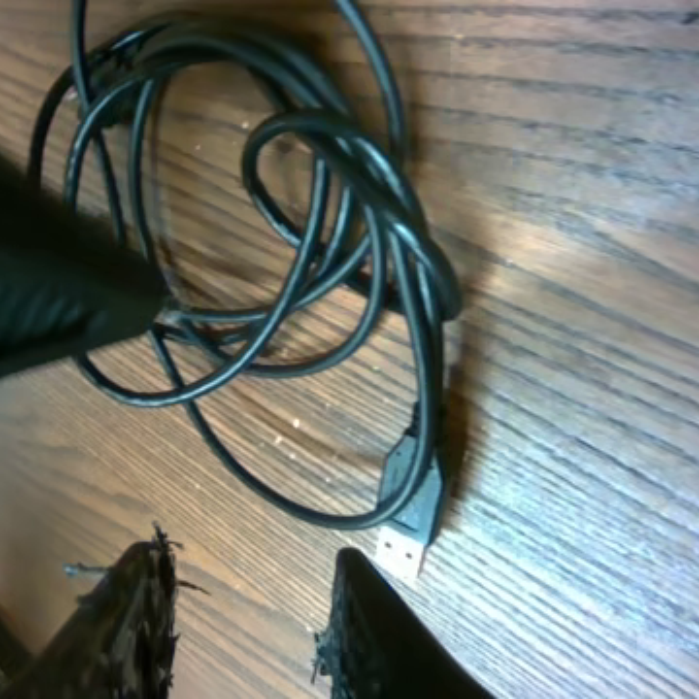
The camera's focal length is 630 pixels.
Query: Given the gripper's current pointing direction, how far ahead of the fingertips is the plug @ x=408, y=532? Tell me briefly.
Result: 5.8 centimeters ahead.
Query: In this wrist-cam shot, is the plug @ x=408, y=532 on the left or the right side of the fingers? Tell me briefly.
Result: My answer: right.
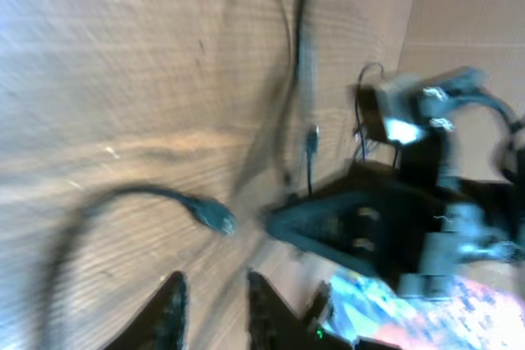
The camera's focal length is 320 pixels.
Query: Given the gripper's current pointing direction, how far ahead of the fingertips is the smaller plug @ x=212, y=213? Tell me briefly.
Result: 9.8 centimeters ahead.
